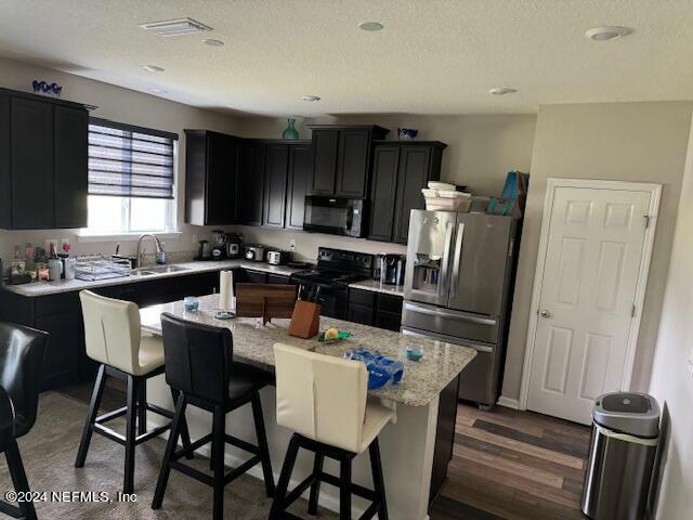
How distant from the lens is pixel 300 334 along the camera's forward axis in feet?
8.89

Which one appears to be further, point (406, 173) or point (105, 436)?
point (406, 173)

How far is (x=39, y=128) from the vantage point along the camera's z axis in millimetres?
3695

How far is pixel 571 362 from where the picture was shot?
3.98 metres

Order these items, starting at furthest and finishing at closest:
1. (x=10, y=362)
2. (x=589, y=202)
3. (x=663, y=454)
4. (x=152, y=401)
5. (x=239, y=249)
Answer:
(x=239, y=249), (x=589, y=202), (x=152, y=401), (x=663, y=454), (x=10, y=362)

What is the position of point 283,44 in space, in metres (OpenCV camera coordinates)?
(-0.38, -1.29, 2.84)

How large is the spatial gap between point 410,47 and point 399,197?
2.21 m

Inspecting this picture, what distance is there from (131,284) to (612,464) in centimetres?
391

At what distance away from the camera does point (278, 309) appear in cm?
290

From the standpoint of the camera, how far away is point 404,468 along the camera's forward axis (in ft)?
7.79

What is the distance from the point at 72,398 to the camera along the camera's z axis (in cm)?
371

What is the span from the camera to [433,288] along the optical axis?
13.9ft

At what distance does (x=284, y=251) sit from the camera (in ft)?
19.2

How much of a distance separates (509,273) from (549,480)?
64.7 inches

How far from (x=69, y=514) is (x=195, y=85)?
3.29m

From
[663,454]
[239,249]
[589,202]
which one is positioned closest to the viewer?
[663,454]

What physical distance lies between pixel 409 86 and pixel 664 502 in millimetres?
3059

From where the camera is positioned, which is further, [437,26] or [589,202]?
[589,202]

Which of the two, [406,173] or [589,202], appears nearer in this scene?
[589,202]

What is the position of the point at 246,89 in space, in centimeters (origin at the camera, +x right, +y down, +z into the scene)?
(-88, -150, 416)

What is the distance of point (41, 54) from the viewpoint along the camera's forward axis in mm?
3469

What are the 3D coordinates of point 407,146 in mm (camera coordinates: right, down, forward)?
(613, -1133, 4742)

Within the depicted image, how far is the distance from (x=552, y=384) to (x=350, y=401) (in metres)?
2.84
